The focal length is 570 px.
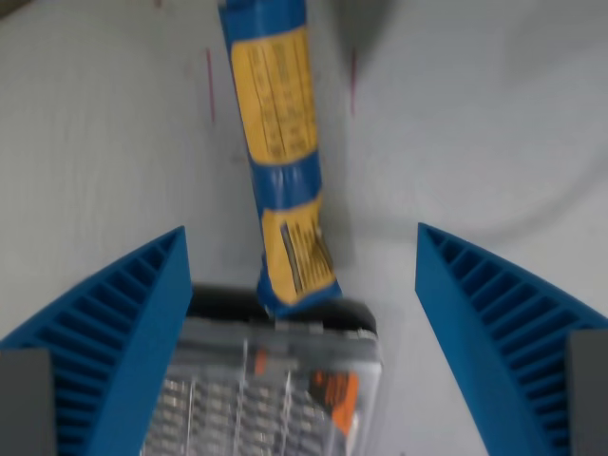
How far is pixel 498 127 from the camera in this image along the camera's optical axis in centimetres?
27.4

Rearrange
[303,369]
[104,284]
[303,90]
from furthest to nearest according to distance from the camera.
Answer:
1. [303,369]
2. [303,90]
3. [104,284]

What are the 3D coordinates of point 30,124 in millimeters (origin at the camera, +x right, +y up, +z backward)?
(-127, 50, -268)

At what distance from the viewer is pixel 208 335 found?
298mm

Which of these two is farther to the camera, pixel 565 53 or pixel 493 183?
pixel 493 183

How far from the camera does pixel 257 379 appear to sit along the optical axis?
0.305 m

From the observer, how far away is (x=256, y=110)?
0.234 meters

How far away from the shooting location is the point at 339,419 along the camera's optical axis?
0.310 m

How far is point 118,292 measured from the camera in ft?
0.386

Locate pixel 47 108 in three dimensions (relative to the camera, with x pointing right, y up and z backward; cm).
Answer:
(-11.8, 5.7, -26.5)

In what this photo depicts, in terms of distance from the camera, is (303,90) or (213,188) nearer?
(303,90)

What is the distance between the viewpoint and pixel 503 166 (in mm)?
282

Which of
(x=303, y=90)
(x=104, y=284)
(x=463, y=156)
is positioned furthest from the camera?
(x=463, y=156)

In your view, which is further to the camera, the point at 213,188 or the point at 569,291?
the point at 569,291

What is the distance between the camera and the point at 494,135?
275 millimetres

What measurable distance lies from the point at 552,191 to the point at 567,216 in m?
0.017

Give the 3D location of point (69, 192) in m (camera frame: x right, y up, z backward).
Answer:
(-0.115, 0.020, -0.281)

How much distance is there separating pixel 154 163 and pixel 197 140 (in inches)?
0.95

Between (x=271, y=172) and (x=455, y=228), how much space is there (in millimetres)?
106

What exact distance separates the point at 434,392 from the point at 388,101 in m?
0.173

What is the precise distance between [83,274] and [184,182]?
0.075m

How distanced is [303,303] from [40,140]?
0.478 ft

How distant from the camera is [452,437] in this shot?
35.0 cm
